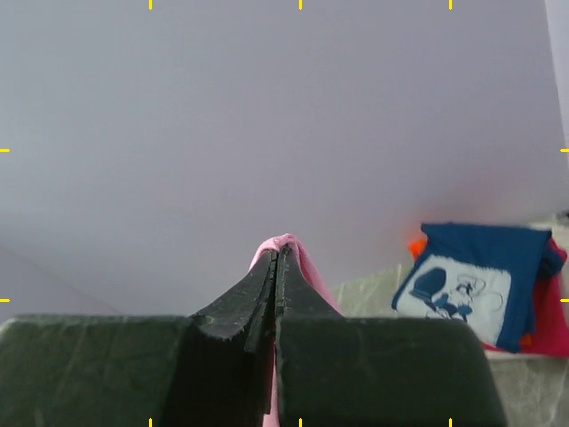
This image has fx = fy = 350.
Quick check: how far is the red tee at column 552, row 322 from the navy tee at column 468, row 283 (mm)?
127 millimeters
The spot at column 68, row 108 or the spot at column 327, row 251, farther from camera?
the spot at column 327, row 251
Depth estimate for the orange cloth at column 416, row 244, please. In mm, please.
764 millimeters
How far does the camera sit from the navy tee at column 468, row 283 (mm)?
586 millimeters
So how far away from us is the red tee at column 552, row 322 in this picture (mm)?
531 millimeters
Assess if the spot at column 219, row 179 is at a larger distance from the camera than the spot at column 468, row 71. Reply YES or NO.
YES
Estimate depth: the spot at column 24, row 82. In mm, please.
572 millimeters
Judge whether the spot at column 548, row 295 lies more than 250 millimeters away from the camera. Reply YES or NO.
YES
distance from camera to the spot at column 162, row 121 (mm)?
613 millimeters
